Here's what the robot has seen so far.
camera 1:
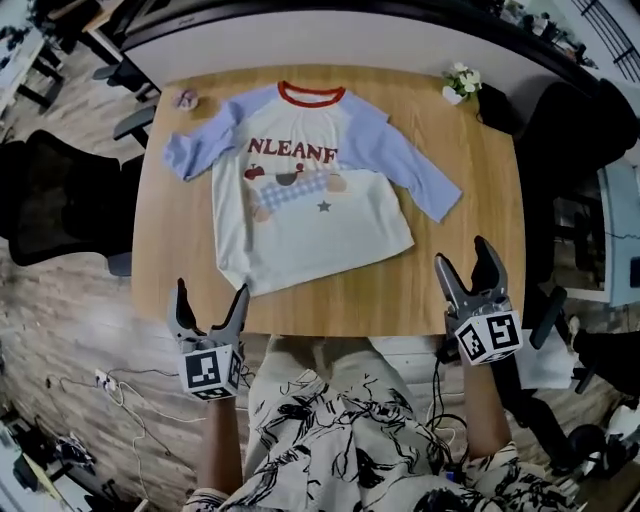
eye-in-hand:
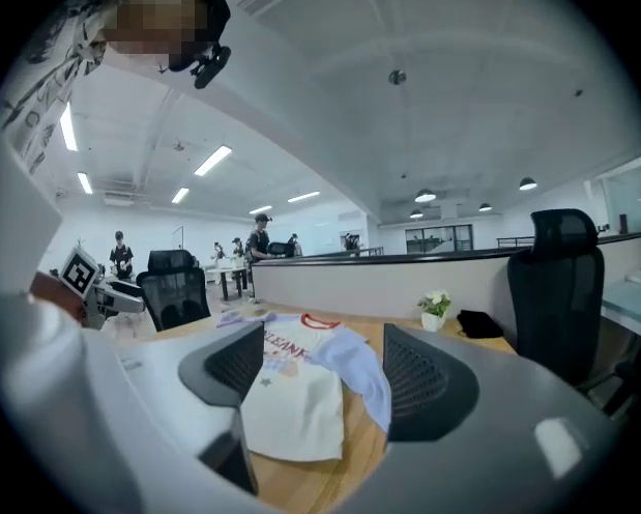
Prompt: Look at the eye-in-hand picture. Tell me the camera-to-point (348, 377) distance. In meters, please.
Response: ~0.3 m

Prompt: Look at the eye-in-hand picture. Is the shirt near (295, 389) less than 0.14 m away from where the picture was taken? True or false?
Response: false

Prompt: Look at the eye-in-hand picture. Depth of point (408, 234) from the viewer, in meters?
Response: ~5.9 m

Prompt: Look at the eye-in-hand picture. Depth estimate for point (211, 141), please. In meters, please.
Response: ~2.5 m

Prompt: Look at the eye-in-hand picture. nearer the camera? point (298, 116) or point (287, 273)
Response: point (287, 273)

